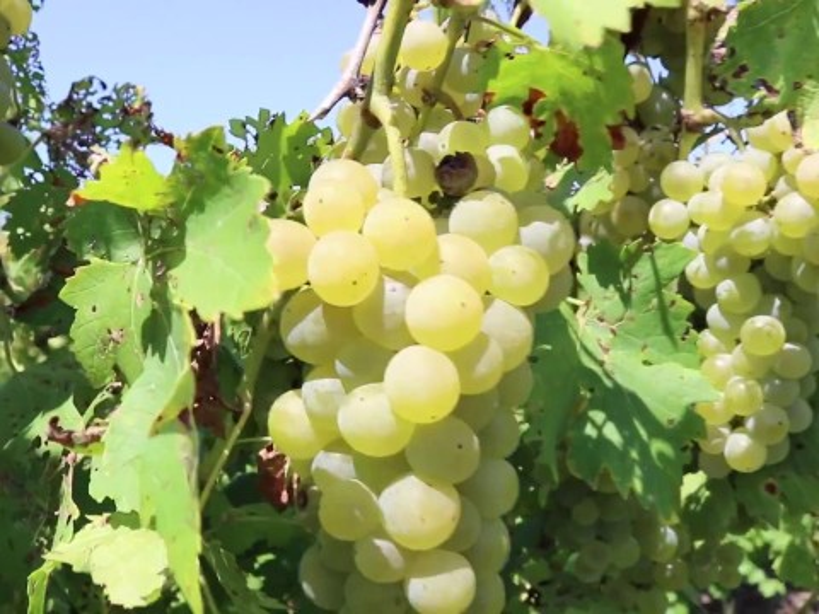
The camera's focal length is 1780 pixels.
Input: Report the depth value at the grape stem @ <243, 396>. Measure in inches.
Output: Its depth is about 17.5 inches.
Input: Not the length, the width: how wide is the green grape @ <418, 512>? Measure in inches.
Output: Around 0.7 inches across.
Input: Does the vine leaf @ <623, 377> fit in 1 inch of space side to side? True or false?
Output: false
